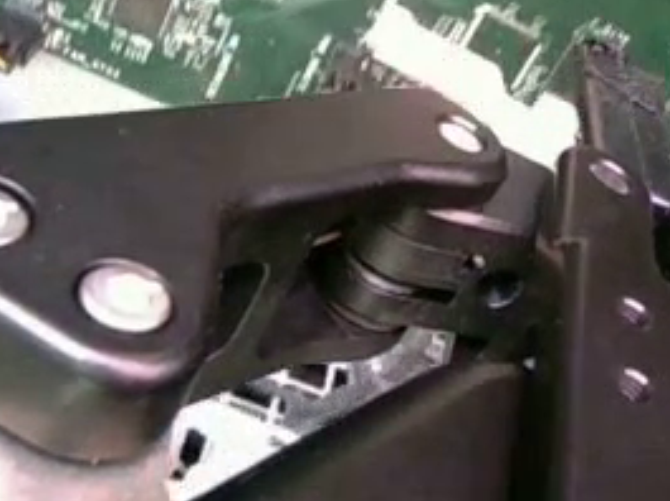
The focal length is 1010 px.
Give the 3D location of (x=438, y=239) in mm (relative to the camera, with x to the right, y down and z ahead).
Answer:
(11, -1, 109)

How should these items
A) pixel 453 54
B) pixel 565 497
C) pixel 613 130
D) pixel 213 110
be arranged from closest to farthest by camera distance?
1. pixel 565 497
2. pixel 213 110
3. pixel 613 130
4. pixel 453 54

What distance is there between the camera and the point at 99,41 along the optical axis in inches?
9.26

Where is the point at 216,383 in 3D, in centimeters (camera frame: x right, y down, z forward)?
(-1.1, 1.3, 10.0)

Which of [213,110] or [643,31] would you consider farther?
[643,31]

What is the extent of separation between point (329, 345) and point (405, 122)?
1.02 inches

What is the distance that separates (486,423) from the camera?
82 millimetres

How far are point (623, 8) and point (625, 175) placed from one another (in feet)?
0.340

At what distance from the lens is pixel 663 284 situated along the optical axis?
0.327ft

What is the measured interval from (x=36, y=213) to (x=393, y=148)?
4.0cm

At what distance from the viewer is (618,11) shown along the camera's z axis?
21.0 centimetres

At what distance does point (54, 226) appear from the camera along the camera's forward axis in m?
0.078

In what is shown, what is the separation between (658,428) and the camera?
0.257 feet

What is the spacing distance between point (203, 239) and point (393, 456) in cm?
2.3

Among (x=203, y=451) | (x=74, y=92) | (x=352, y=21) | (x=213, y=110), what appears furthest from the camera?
(x=74, y=92)

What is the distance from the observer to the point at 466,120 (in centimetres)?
11.9

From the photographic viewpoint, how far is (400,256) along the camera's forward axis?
11.0 cm

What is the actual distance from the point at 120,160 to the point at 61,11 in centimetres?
15.7

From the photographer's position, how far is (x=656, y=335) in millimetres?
90

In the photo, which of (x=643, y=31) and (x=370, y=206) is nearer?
(x=370, y=206)

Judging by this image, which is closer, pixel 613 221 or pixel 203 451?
pixel 613 221

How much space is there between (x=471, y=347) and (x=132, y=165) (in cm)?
4.8

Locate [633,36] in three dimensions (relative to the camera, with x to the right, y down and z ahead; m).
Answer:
(0.066, -0.047, 0.213)
